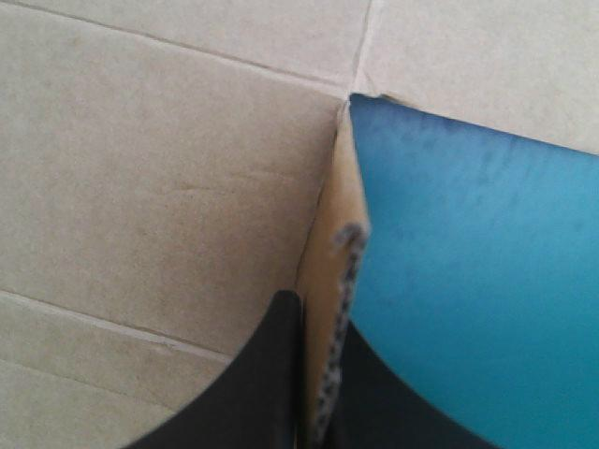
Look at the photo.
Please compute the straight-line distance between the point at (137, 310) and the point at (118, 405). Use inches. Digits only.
1.8
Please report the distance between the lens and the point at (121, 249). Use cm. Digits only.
18.0
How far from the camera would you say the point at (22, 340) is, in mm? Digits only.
191
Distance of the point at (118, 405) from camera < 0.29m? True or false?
true
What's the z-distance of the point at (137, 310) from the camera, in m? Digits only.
0.186
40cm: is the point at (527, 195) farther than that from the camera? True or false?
false
